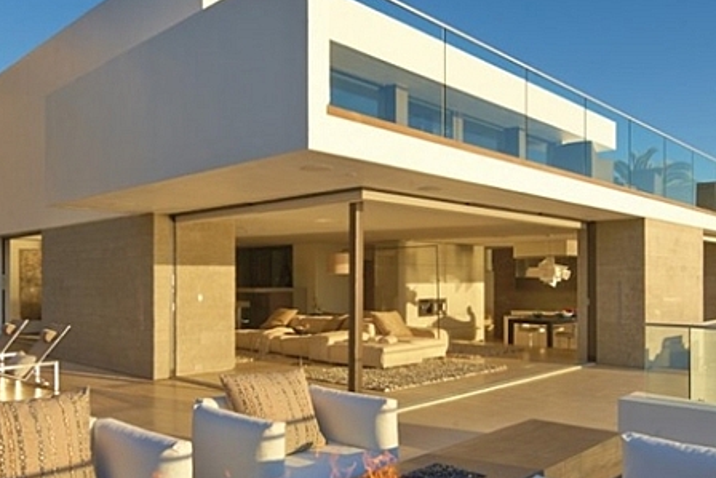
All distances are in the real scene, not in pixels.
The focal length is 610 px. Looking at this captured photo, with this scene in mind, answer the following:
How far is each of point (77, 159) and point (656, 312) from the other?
9.65 metres

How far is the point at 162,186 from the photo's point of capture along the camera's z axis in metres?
7.43

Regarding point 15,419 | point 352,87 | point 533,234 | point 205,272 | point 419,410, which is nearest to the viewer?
point 15,419

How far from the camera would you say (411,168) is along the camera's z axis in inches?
246

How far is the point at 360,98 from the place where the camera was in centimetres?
581

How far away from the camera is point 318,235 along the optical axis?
1478cm

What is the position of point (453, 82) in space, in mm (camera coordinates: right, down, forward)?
(1039, -1673, 6723)

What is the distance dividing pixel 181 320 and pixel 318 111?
5.67 m

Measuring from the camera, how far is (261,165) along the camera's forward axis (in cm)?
607

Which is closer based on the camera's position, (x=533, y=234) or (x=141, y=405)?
(x=141, y=405)

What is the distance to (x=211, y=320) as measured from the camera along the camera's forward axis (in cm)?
1021

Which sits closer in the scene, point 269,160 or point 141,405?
point 269,160

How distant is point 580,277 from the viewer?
36.8 ft

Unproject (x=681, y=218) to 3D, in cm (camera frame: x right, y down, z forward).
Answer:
(628, -39, 1165)

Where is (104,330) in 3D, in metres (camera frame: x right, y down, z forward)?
(-4.44, 1.63, 10.82)

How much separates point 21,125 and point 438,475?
552 inches

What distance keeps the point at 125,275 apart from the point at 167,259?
101 centimetres

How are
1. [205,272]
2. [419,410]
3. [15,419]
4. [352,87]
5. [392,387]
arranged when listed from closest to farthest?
[15,419]
[352,87]
[419,410]
[392,387]
[205,272]

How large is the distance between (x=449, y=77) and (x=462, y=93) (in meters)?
0.27

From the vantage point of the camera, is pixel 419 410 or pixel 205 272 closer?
pixel 419 410

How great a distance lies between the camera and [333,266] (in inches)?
515

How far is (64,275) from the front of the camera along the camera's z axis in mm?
12152

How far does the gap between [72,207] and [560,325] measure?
10.3m
